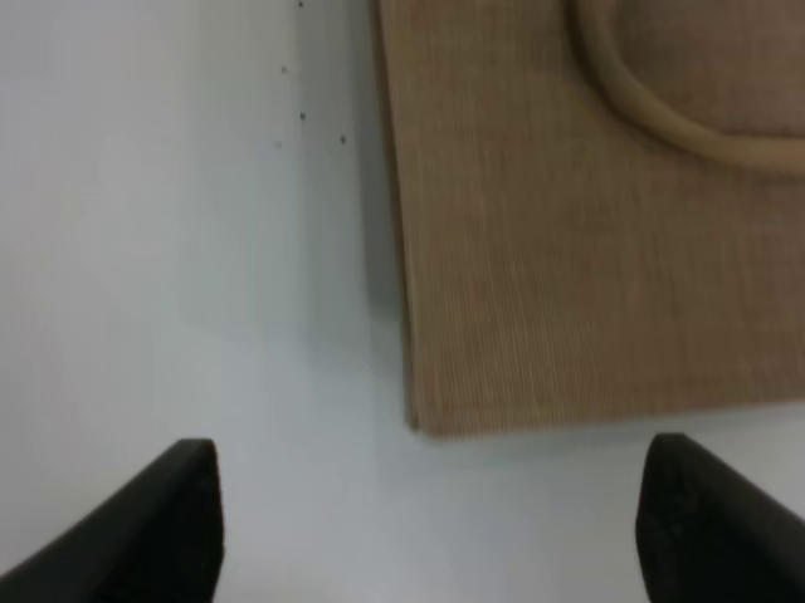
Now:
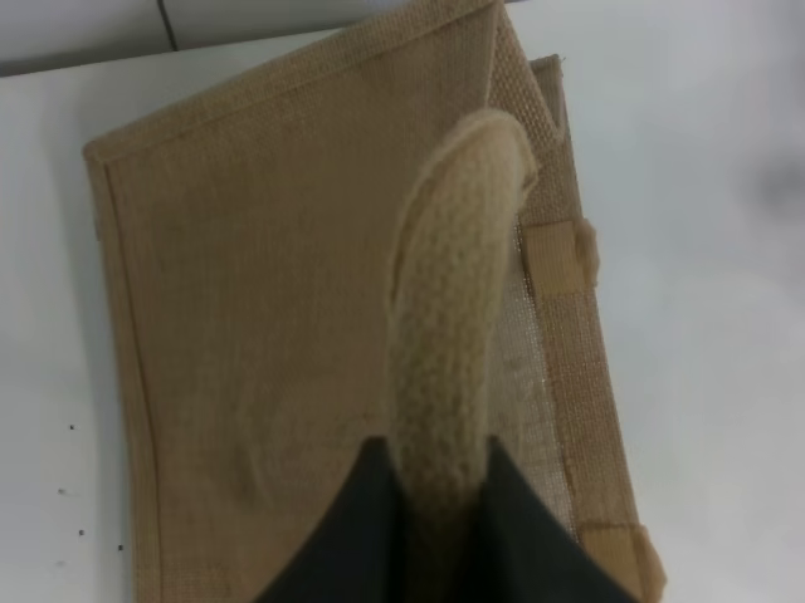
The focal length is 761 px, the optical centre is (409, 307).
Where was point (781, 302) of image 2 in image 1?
out of view
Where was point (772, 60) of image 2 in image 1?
out of view
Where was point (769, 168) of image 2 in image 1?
out of view
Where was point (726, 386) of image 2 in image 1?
out of view
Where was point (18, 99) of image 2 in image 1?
out of view
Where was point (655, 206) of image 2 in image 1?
out of view
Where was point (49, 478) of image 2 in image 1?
out of view
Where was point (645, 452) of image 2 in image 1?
out of view
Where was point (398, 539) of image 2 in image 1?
on the gripper
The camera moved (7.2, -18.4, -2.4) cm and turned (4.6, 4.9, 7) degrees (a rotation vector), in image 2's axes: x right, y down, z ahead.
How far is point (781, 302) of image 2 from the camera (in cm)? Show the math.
In image 1: out of view, so can't triangulate
Depth by eye ≈ 34.3 cm
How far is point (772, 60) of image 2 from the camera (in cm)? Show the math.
In image 1: out of view, so can't triangulate
Depth by eye ≈ 36.0 cm
